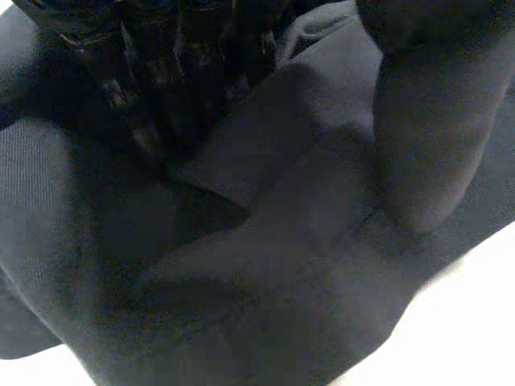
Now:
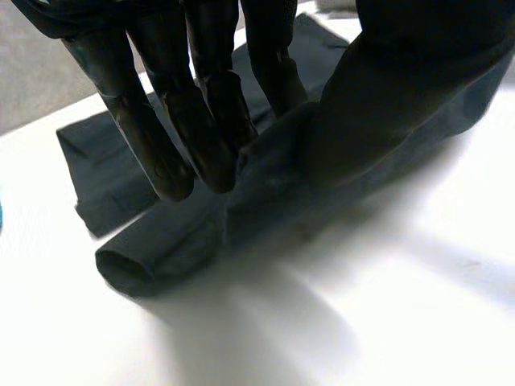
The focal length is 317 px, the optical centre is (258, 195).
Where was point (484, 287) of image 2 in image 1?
out of view
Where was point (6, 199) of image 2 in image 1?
out of view
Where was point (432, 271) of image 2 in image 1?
out of view
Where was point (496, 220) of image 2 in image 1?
out of view
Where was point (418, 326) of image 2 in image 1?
out of view
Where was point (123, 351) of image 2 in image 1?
out of view
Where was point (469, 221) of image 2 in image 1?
out of view
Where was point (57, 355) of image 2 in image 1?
out of view
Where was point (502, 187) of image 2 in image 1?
out of view
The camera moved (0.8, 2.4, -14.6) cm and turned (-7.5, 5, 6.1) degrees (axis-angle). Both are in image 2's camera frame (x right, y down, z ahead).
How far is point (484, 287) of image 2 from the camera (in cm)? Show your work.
Match in image 1: out of view, so can't triangulate
Depth ≈ 26.0 cm
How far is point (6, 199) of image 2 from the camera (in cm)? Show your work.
Match in image 1: out of view, so can't triangulate
Depth ≈ 44.6 cm
